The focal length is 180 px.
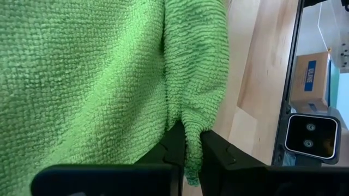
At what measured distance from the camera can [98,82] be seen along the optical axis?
0.092 m

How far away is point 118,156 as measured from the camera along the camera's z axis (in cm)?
9.2

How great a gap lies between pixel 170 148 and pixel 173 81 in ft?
0.149

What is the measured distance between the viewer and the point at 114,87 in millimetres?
89

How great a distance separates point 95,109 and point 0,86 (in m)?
0.036

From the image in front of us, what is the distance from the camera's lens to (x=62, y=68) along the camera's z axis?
0.274ft

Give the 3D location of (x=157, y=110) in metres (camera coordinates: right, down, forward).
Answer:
(-0.011, 0.006, 0.105)

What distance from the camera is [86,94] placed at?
90 mm

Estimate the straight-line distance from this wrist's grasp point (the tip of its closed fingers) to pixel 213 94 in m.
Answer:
0.028

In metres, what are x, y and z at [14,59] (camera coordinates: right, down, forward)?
(-0.067, -0.017, 0.072)

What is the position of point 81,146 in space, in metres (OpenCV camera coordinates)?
(-0.044, 0.022, 0.081)

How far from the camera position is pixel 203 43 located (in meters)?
0.096

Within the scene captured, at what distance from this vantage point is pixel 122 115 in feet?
0.300

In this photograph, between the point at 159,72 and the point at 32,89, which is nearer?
the point at 32,89

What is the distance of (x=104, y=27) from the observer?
9.5cm

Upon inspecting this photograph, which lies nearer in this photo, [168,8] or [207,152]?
[207,152]

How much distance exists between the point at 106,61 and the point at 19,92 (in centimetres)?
4.0

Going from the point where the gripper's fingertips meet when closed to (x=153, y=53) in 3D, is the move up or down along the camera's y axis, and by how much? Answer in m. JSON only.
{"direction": "up", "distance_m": 0.046}

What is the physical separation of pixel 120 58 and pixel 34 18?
39mm

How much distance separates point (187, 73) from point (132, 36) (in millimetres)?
37

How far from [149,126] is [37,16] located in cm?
7.4

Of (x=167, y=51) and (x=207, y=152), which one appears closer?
(x=207, y=152)

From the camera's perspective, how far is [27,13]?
0.246ft

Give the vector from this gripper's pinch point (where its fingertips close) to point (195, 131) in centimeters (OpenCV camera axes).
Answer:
(0.0, -0.3, -2.1)
